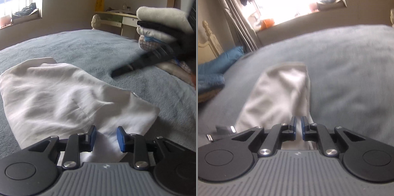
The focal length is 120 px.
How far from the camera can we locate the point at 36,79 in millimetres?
232

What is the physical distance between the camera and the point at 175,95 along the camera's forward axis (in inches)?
10.25

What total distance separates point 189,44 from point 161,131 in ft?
0.474

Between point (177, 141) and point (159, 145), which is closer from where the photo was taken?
point (159, 145)

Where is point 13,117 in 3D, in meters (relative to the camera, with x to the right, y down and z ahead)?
(-0.128, 0.028, 0.148)

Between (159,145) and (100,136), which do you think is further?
(100,136)

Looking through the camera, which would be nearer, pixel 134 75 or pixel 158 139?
pixel 158 139

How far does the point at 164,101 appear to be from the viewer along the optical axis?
243 mm

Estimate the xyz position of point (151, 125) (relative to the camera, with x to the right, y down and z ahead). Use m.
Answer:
(0.083, 0.043, 0.173)

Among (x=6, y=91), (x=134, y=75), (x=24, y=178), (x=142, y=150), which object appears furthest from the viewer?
(x=134, y=75)

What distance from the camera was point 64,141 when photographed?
10.2 centimetres

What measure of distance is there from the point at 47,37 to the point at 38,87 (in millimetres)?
660

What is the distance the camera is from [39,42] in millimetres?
578

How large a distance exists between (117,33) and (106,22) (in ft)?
0.708

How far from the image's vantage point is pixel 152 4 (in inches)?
44.49

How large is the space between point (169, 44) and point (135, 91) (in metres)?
0.157

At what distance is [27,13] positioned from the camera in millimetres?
1094

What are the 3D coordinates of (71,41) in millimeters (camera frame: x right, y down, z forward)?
(-139, -281, 557)

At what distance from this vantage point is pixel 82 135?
11.2 centimetres

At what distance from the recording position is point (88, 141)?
0.106 metres

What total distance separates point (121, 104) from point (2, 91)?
0.230 metres

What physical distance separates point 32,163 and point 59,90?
159 mm

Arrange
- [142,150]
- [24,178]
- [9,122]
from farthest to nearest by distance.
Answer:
[9,122]
[142,150]
[24,178]
